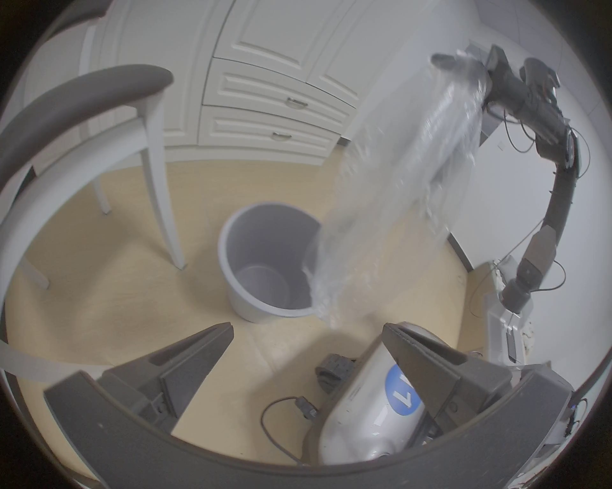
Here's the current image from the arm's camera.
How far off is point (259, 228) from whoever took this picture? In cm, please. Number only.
36.3
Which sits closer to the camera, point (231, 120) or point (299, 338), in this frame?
point (299, 338)
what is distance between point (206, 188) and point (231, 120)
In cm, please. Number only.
31.0
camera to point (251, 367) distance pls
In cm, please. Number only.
33.3
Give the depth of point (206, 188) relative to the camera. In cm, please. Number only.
56.7
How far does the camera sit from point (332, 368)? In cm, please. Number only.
31.8
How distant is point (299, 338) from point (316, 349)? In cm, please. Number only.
6.2
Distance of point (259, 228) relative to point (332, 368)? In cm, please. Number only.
36.0
